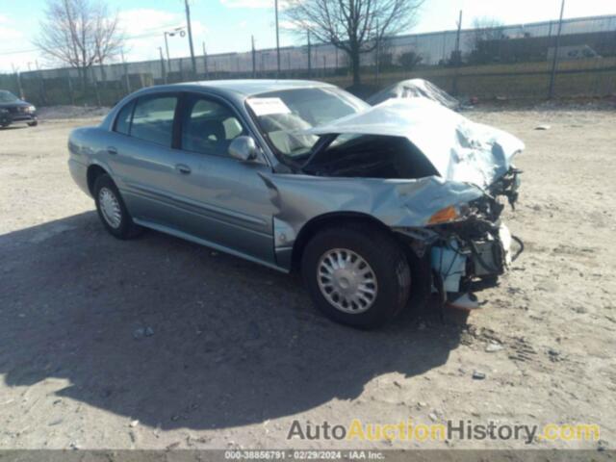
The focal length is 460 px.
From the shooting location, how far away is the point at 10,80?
3534cm

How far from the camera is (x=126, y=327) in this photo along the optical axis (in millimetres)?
3516

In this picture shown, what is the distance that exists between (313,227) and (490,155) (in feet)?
4.95

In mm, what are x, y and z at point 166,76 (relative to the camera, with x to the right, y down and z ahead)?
(-8859, -9639, 28844)

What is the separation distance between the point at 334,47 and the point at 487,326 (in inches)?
920

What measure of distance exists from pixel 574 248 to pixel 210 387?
3.69 m

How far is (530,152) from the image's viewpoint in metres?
9.16

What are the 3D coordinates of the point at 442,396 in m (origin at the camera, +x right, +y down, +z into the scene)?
(0.78, 0.96, 2.70)

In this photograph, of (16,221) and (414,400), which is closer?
(414,400)

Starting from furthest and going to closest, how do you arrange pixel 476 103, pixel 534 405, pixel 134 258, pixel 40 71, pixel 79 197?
1. pixel 40 71
2. pixel 476 103
3. pixel 79 197
4. pixel 134 258
5. pixel 534 405

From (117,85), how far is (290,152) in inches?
1240

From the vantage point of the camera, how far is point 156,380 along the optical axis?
2.90m

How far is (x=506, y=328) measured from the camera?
10.8ft

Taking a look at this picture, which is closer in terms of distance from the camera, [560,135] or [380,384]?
[380,384]

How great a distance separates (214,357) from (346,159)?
6.04 feet

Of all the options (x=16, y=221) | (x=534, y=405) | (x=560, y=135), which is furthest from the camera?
(x=560, y=135)

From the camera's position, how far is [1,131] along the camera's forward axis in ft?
63.2

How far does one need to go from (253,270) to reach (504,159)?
2386 mm

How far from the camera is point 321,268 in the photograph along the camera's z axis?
11.1ft

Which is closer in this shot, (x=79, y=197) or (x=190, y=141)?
(x=190, y=141)

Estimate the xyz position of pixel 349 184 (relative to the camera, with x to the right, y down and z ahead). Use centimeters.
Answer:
(28, -32, 314)

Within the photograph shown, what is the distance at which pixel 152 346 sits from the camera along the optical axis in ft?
10.7

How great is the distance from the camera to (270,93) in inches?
159
